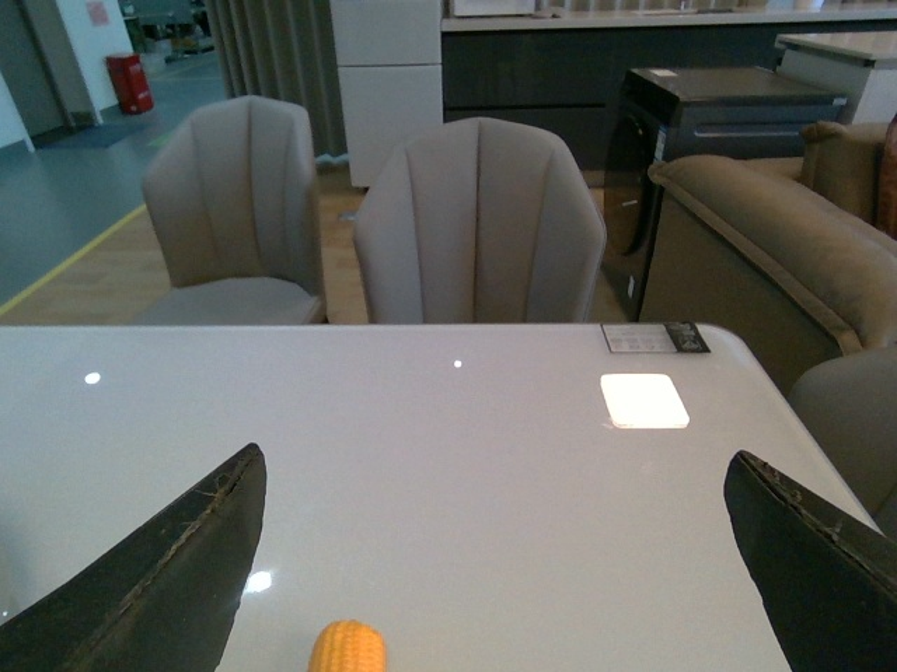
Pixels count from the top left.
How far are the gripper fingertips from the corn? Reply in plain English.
Looks like 299 millimetres.
